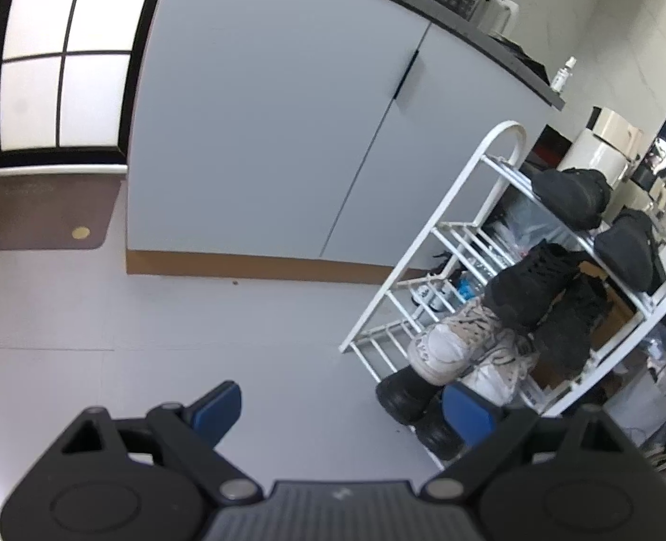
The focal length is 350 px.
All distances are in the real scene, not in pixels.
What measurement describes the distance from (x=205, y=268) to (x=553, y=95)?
3.483 ft

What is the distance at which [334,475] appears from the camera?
596mm

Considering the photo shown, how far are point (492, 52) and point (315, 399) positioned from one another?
88.8 cm

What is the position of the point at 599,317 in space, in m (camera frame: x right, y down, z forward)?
(0.457, 0.069, 0.468)

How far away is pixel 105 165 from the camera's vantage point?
40.10 inches

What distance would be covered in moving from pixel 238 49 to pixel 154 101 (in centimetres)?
17.6

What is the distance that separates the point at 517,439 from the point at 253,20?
0.659 metres

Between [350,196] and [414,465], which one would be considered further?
[350,196]

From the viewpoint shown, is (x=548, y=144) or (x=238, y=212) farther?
(x=548, y=144)

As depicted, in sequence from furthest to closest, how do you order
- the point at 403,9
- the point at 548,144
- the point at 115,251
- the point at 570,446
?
1. the point at 548,144
2. the point at 115,251
3. the point at 403,9
4. the point at 570,446

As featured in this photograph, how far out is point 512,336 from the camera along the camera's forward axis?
605mm

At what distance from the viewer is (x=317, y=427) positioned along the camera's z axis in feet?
2.199

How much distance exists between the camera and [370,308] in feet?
2.553

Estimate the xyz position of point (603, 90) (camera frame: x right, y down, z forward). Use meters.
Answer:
(1.193, -0.852, 1.059)

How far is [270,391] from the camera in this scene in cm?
69.8

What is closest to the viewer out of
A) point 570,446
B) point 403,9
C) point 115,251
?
point 570,446

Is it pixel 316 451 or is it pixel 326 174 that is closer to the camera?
pixel 316 451

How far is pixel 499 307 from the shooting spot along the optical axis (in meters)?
0.463

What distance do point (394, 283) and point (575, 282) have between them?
0.372 meters

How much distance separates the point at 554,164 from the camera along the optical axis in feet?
3.746

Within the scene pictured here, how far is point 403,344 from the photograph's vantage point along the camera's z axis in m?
0.933

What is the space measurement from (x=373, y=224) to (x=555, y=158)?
870 mm

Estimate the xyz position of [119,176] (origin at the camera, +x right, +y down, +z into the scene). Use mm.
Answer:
(-769, -356, 1064)
